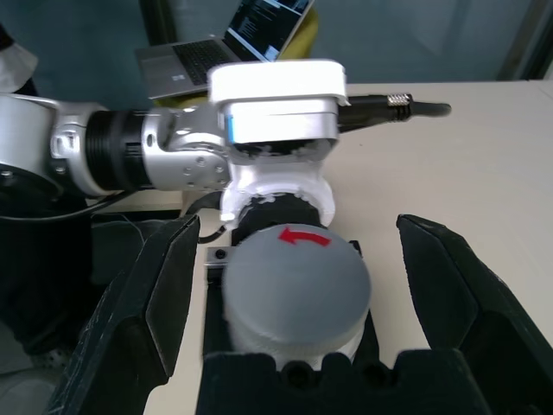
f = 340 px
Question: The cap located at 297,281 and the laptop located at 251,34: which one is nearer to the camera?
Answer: the cap

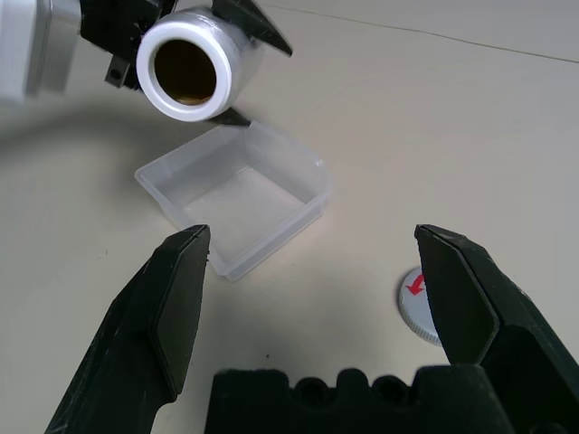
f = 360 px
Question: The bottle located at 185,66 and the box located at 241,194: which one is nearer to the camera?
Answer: the bottle

